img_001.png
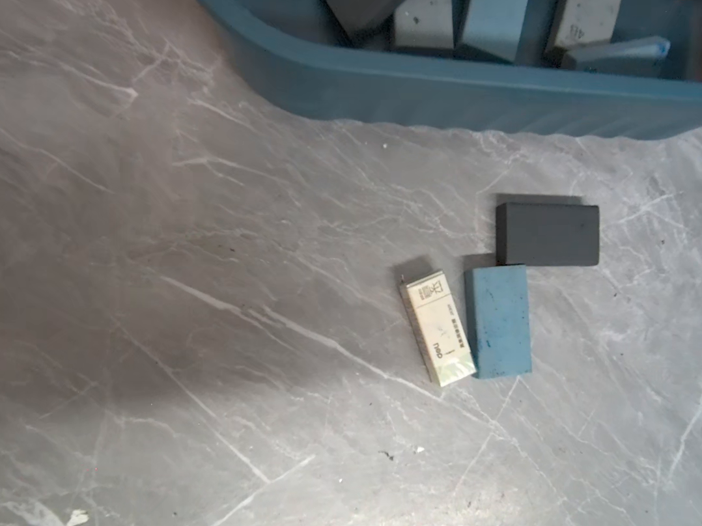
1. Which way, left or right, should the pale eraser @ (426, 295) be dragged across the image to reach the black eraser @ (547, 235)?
right
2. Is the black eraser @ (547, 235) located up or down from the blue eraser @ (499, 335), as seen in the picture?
up
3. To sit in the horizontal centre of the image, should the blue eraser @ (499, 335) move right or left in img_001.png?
left
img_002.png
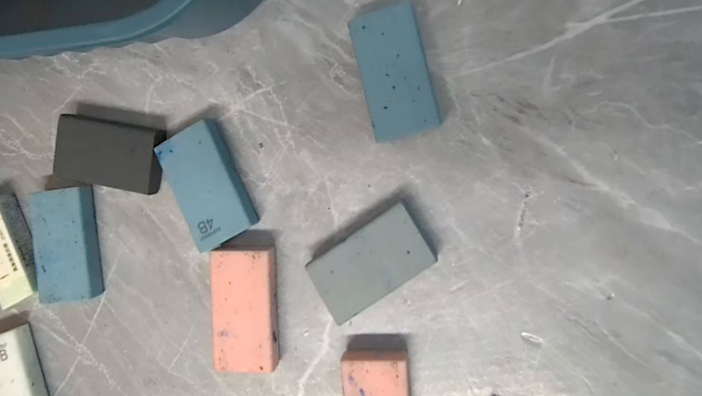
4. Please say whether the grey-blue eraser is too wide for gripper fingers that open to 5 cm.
no
